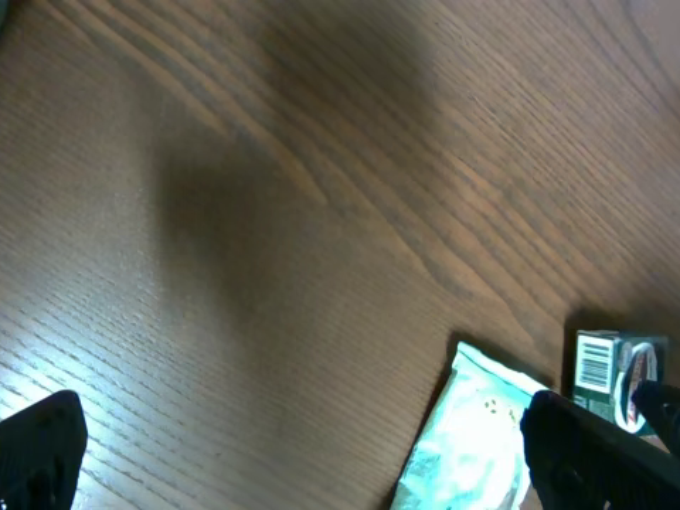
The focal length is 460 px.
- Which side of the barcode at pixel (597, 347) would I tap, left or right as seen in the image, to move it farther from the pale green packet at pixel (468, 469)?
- left
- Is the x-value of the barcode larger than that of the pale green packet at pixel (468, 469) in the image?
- yes
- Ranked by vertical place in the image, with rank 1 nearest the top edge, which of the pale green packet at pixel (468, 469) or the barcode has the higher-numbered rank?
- the pale green packet
